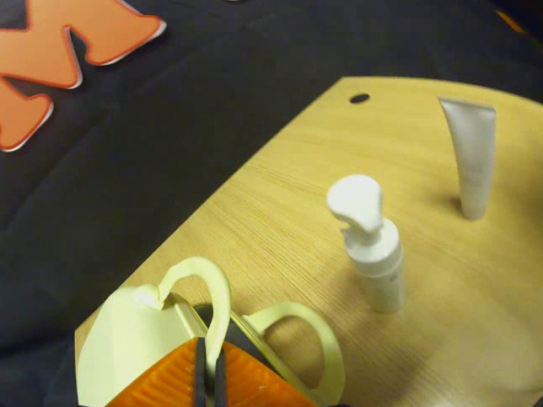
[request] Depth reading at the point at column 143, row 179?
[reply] 20.6 in.
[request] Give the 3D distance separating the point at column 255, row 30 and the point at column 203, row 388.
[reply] 31.5 in.
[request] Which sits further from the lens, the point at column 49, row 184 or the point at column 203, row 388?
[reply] The point at column 49, row 184.
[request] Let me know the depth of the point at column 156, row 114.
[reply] 19.9 in.
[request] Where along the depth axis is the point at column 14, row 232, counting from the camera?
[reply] 14.2 in.
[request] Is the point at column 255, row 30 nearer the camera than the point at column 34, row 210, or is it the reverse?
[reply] The point at column 34, row 210.
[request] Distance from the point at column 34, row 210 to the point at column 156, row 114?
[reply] 13.6 in.
